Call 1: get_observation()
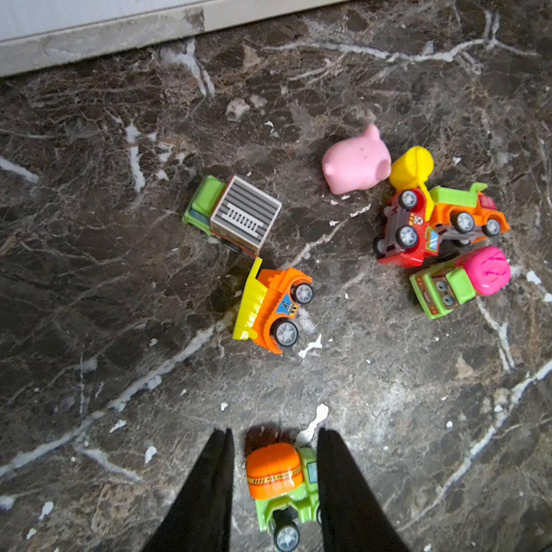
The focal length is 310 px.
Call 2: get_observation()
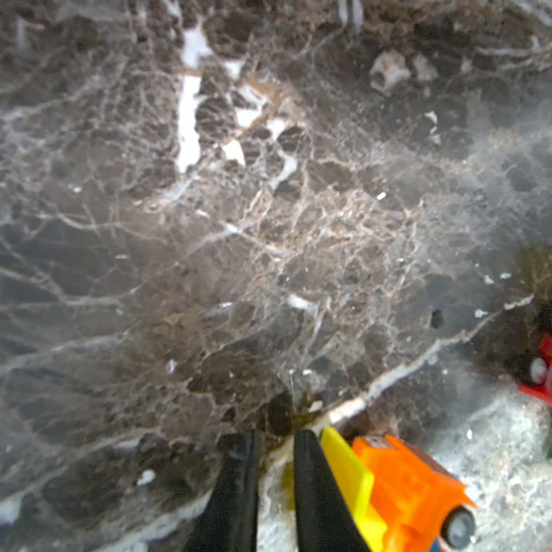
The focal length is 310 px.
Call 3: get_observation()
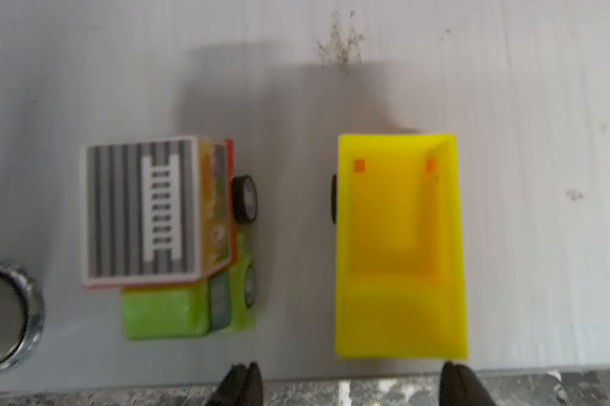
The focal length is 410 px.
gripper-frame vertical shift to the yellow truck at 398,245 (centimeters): 3.0 up
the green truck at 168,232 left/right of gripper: left
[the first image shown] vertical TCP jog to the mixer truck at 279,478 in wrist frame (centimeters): 7.4 down
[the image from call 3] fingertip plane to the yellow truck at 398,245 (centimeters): 0.9
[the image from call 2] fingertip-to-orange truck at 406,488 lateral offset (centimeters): 3.8 right
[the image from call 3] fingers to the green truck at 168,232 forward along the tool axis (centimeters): 0.6
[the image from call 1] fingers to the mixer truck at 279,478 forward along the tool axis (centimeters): 3.4
